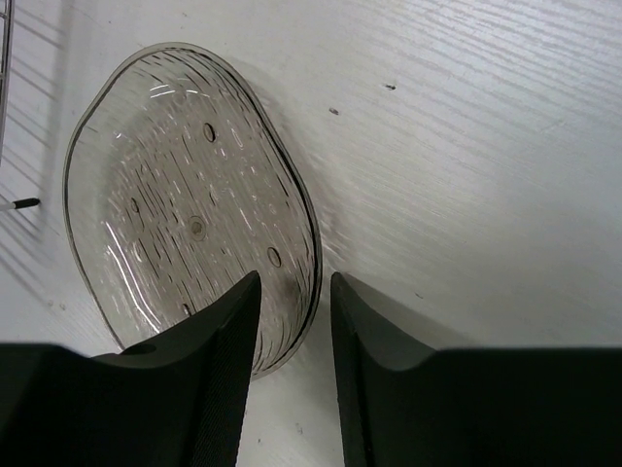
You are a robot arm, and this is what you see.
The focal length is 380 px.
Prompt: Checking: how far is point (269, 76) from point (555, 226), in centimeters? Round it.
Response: 12 centimeters

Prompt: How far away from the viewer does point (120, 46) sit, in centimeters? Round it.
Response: 19 centimeters

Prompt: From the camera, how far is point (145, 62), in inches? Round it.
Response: 7 inches

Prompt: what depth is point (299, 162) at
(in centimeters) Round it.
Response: 15 centimeters

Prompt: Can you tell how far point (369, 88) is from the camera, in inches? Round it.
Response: 5 inches

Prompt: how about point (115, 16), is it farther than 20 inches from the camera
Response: no

